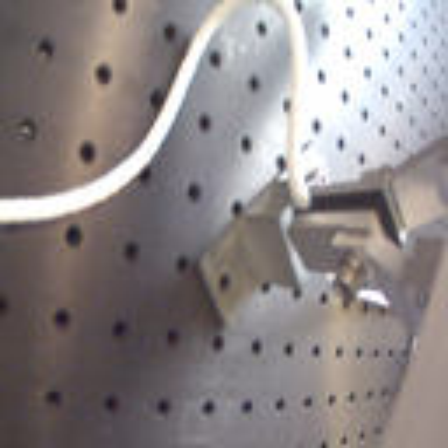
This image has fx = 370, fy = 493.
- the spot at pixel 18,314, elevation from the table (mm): 0
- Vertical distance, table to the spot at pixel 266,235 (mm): 17
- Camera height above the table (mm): 139
